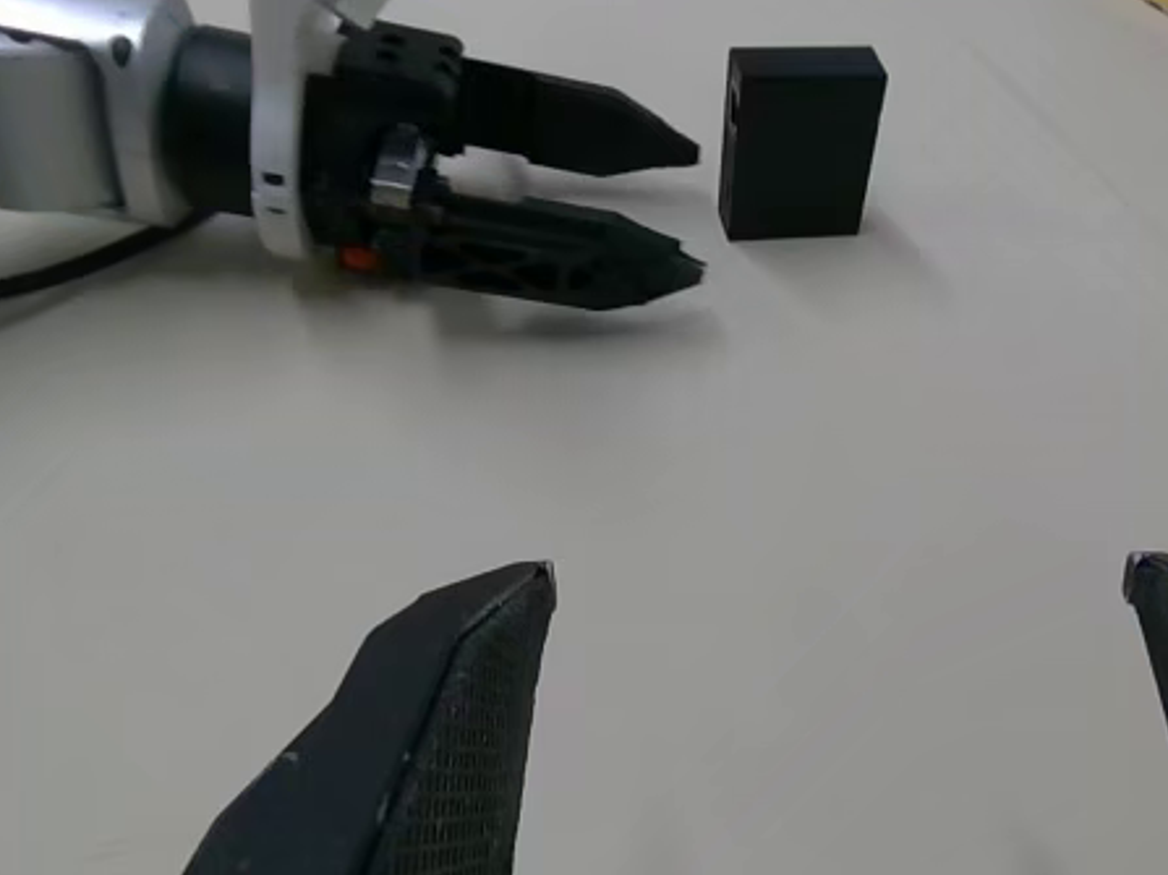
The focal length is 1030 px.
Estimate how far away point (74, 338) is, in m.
0.261
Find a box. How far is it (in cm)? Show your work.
Pixel: (803, 137)
Edges: (803, 48), (803, 236)
Size in pixels = 236 - 48 = 188 px
True size ~ 5.4 cm
Distance = focal length * true size / size in pixels = 1030 * 5.4 / 188 = 29.6 cm
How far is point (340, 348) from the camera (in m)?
0.268
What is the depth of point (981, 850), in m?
0.186
